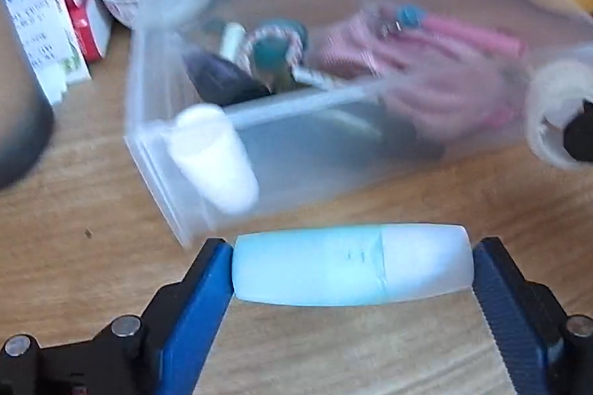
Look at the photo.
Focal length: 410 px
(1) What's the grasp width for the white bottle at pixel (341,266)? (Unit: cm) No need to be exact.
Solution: 2 centimeters
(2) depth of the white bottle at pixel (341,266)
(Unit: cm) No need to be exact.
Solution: 11 centimeters
